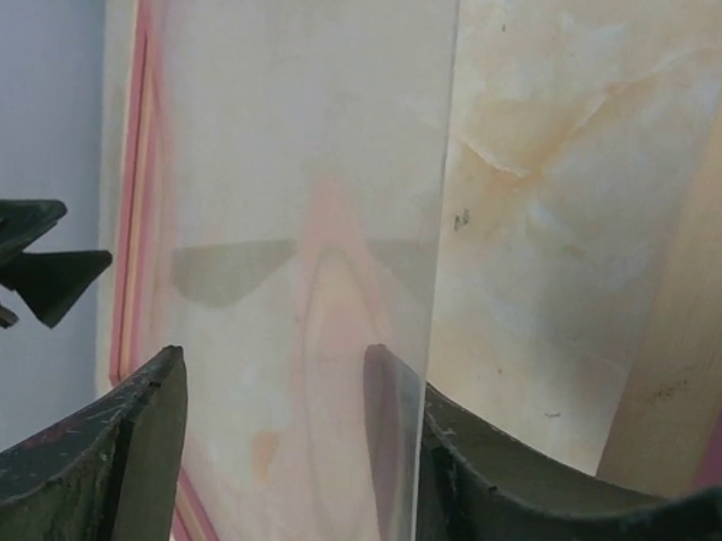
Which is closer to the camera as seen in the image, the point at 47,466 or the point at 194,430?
the point at 47,466

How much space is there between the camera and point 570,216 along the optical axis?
14.6cm

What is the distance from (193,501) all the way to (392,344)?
0.220 meters

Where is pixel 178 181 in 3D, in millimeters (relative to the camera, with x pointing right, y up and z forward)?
(-118, 57, 394)

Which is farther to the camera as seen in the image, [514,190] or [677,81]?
[514,190]

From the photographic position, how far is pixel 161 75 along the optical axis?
0.432 metres

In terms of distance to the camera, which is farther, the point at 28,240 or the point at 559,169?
the point at 28,240

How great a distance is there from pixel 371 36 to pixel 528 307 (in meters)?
0.111

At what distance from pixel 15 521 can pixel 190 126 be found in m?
0.352

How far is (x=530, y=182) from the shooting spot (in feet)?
0.508

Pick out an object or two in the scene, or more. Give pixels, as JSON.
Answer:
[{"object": "clear pane", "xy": [316, 138]}]

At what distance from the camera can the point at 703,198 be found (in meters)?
0.104

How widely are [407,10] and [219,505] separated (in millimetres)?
260

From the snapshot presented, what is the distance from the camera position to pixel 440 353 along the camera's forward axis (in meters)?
0.182

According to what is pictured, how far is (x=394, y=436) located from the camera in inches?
4.42

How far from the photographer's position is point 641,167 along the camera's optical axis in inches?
5.17

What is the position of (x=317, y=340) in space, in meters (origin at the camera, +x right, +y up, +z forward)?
(-0.017, -0.027, 0.240)

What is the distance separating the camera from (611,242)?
5.38 inches
